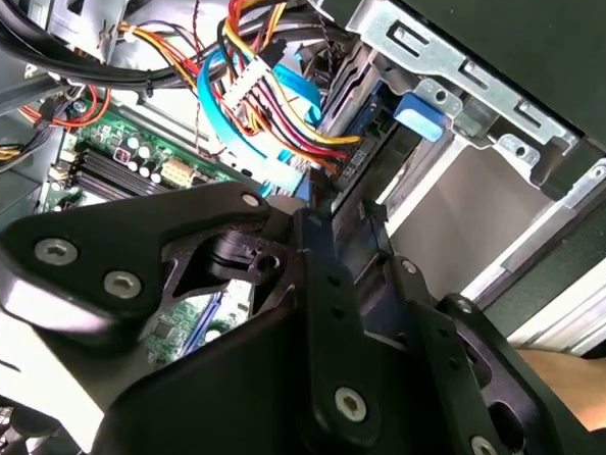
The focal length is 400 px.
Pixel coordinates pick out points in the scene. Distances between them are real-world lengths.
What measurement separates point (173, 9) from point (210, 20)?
0.079 ft

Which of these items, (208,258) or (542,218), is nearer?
(208,258)

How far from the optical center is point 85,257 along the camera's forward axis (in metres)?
0.069

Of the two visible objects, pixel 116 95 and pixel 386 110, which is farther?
pixel 116 95

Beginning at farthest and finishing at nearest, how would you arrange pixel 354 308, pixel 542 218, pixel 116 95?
pixel 116 95, pixel 542 218, pixel 354 308

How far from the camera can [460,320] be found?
11.2 cm

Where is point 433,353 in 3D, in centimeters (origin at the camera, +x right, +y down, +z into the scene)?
(2.8, 2.7, 8.5)

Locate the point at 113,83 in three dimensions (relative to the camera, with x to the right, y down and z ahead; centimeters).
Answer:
(-10.6, -8.1, 22.6)

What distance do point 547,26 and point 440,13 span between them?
3.0cm

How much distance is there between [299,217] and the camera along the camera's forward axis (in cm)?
11.7

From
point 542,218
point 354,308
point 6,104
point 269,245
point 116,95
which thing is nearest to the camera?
point 354,308

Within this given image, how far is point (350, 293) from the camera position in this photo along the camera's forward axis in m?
0.092

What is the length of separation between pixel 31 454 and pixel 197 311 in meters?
0.162

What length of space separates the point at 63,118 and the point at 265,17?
0.573 ft

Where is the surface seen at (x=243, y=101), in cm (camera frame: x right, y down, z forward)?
(-1.9, -4.0, 12.9)

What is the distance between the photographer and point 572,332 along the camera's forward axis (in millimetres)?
393

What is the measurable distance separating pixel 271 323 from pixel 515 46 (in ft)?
0.332

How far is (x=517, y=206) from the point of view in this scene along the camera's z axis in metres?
0.177

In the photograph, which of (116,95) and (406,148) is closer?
(406,148)

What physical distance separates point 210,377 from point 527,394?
7.5 centimetres

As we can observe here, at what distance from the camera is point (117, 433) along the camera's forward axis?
5.3cm

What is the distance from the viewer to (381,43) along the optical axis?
117mm

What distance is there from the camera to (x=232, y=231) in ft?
0.340
